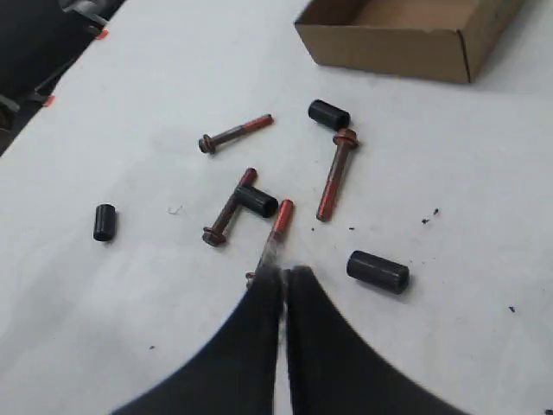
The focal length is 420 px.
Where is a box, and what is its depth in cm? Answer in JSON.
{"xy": [389, 44], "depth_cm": 32.6}
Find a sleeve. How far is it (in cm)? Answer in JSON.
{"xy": [378, 272], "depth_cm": 25.8}
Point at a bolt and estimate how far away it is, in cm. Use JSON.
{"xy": [278, 220], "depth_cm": 32.3}
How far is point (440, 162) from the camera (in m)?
0.30
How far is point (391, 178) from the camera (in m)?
0.31
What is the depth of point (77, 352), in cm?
35.5
